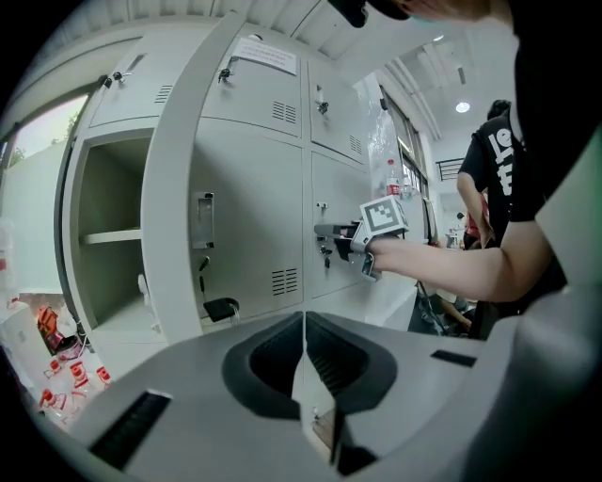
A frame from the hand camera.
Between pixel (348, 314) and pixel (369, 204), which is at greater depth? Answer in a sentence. It would be pixel (348, 314).
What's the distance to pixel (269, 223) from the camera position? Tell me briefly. Maybe 12.2 inches.
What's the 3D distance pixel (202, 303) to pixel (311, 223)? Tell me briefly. About 12.4 inches, straight-line.
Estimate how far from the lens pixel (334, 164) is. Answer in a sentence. Pixel (334, 164) sits about 16.0 inches away.
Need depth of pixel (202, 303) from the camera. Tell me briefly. 9.5 inches.
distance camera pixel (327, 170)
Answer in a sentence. Its depth is about 15.5 inches.
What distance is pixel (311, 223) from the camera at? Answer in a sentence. Its depth is about 14.7 inches.
